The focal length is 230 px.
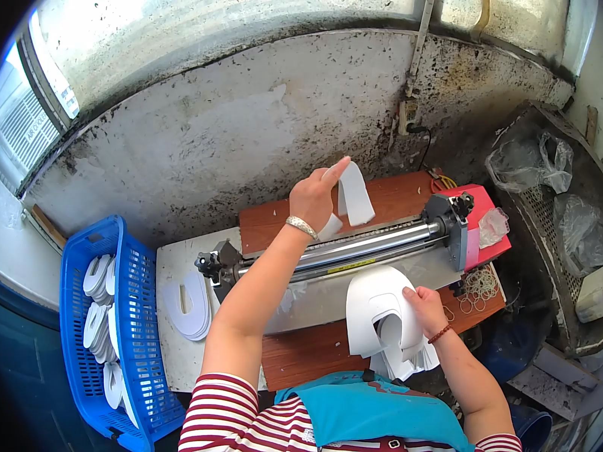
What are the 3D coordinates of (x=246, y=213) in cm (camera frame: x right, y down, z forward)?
(-19.8, -4.5, 82.0)

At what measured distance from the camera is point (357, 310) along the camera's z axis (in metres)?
0.425

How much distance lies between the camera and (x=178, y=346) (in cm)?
61.7

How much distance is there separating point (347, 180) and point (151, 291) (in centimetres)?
77.0

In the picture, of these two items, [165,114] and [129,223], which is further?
[129,223]

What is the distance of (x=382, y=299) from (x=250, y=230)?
0.502 meters

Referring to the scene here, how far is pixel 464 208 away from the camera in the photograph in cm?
37.5

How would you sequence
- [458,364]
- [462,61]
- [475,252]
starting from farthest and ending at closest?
[462,61] > [475,252] > [458,364]

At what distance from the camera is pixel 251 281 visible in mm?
343

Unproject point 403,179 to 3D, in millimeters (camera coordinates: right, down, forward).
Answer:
(382, -177, 804)

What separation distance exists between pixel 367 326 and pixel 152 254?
84.2cm

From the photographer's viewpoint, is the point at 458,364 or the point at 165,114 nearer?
the point at 458,364

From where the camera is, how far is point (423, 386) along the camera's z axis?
0.989 metres

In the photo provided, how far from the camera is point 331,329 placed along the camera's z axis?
595 millimetres

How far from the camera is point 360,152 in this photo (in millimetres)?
833

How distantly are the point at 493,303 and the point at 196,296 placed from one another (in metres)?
0.991

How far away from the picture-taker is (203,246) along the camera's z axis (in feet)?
2.532

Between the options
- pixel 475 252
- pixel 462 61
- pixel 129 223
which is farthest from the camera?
pixel 129 223

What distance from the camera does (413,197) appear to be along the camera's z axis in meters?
0.759

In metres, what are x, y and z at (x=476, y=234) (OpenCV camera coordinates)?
(0.399, 0.022, 0.421)

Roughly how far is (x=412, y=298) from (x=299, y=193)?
289mm

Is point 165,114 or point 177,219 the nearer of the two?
point 165,114

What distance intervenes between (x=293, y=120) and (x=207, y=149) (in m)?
0.284
